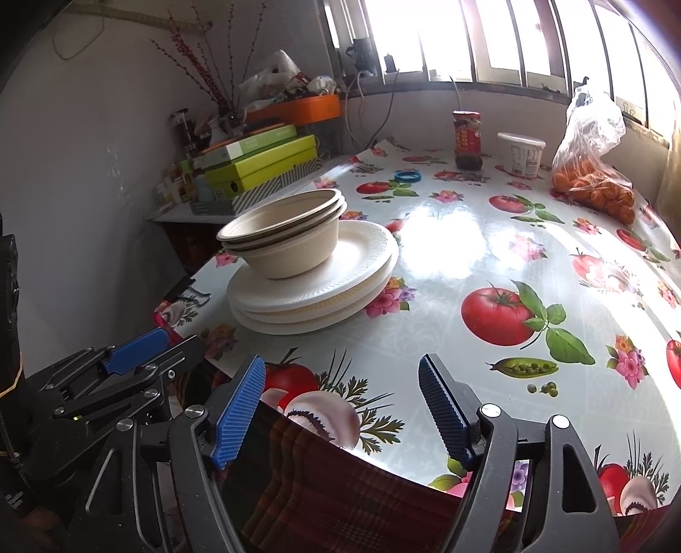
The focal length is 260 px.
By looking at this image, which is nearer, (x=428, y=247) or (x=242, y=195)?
(x=428, y=247)

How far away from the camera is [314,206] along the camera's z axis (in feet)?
0.913

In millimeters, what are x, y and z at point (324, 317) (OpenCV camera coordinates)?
(-12, 22, 202)

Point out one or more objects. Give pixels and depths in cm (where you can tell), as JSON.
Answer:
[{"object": "sauce jar", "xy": [467, 138], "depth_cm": 44.4}, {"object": "white tub", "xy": [520, 153], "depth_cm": 39.8}, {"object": "blue ring", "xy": [407, 175]}]

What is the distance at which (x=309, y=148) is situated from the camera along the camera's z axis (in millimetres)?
636

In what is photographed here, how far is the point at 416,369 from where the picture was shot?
6.66 inches

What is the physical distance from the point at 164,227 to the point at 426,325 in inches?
43.93

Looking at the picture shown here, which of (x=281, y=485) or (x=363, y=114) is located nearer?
(x=281, y=485)

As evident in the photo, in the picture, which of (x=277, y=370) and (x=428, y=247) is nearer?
(x=277, y=370)

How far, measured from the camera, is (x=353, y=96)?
2.132 feet

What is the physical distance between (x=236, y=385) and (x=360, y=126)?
0.833 metres

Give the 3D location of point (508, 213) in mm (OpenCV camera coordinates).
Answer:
(245, -110, 314)

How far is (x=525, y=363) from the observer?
14.9cm

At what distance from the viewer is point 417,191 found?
416 mm

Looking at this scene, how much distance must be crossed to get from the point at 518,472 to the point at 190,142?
125.1cm

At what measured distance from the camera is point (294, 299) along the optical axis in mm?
201

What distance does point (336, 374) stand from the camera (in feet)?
0.589

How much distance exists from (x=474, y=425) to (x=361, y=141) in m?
0.852
